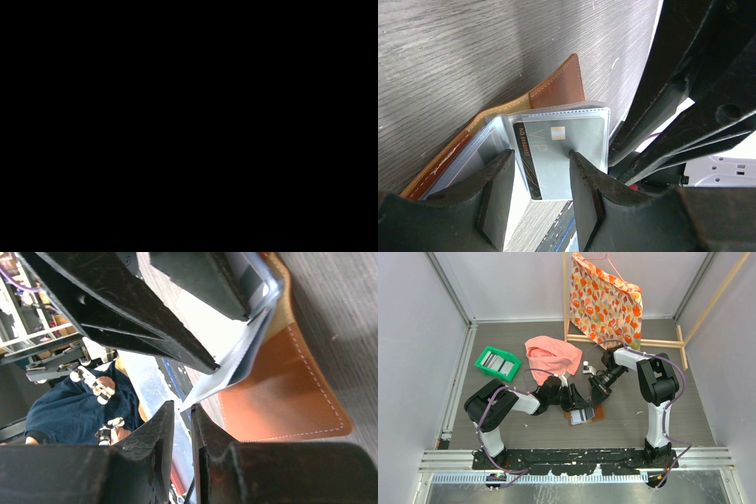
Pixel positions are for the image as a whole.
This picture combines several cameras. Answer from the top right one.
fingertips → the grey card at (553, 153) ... 0.9 centimeters
